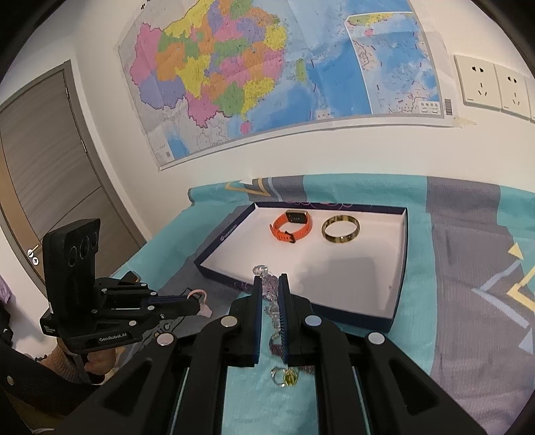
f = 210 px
The physical width of the orange watch comes out to 69 millimetres.
